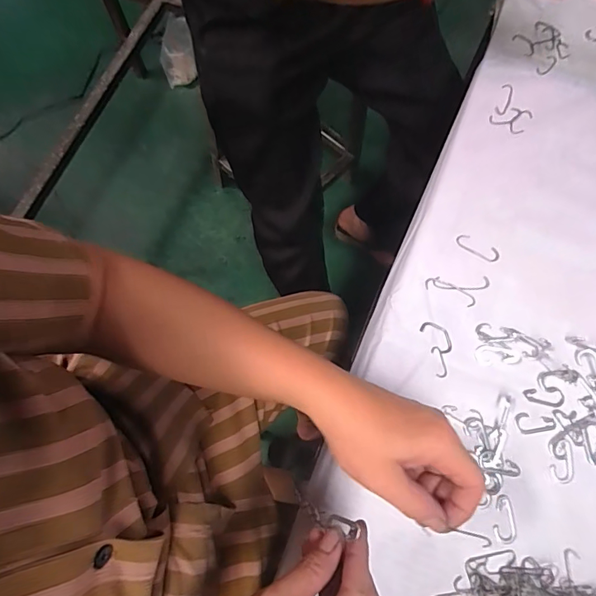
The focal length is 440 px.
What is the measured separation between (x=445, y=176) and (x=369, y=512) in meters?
0.342

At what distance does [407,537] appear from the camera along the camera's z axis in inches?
14.75

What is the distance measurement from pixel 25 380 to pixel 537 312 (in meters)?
0.427

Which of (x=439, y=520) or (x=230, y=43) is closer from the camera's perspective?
(x=439, y=520)

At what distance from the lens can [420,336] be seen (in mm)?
427

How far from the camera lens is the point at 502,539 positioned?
1.225 ft

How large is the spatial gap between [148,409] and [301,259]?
0.572m

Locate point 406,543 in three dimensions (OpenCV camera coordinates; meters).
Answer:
(0.091, 0.206, 0.372)

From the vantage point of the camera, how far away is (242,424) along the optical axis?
1.601 feet

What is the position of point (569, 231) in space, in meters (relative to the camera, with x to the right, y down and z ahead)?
(0.284, -0.069, 0.465)

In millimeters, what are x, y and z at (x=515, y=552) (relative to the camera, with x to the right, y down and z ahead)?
(180, 211, 369)

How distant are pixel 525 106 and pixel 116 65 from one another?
971 mm

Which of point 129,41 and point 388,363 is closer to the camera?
point 388,363

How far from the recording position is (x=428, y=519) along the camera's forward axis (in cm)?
28.2

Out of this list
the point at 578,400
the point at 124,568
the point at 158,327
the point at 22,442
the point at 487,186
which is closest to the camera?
the point at 22,442

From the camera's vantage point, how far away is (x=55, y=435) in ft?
0.772

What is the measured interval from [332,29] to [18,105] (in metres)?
1.267

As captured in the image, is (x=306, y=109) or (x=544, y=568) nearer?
(x=544, y=568)

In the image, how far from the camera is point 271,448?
3.724ft

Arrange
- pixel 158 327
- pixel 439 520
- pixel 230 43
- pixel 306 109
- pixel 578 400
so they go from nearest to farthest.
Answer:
pixel 439 520 < pixel 158 327 < pixel 578 400 < pixel 230 43 < pixel 306 109

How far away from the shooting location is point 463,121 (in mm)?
504

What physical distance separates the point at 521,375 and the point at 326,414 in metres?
0.221

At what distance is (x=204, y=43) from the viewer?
0.638 m
